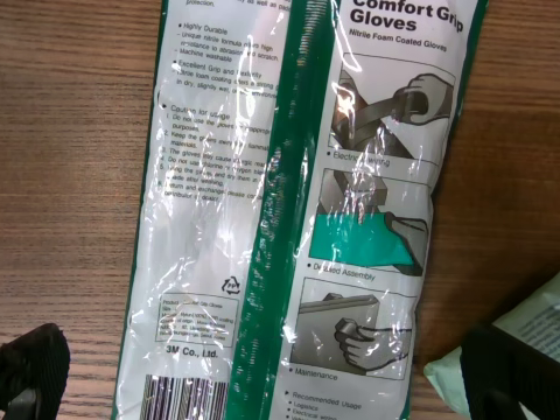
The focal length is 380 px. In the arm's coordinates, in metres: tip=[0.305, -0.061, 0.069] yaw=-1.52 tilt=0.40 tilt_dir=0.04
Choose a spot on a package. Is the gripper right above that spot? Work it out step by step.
Package: at (288, 210)
Going straight down, the gripper lands at: (262, 280)
Gap right in the image ≈ 0.011 m
Gap up in the image ≈ 0.031 m
Image right, in the arm's axes = (cos(yaw), sin(yaw)) = (cos(-1.52), sin(-1.52)) = (0.051, -0.999)
Image up, in the arm's axes = (-sin(yaw), cos(yaw)) = (0.999, 0.051)
Move = gap right × image right + gap up × image up = 0.011 × (0.051, -0.999) + 0.031 × (0.999, 0.051) = (0.032, -0.009) m
Goal = tip + move = (0.305, -0.061) + (0.032, -0.009) = (0.337, -0.070) m
Length of the move = √(0.032² + (-0.009)²) = 0.033 m
Lined up (within 0.02 m)? 0.033 ≥ 0.02, so no
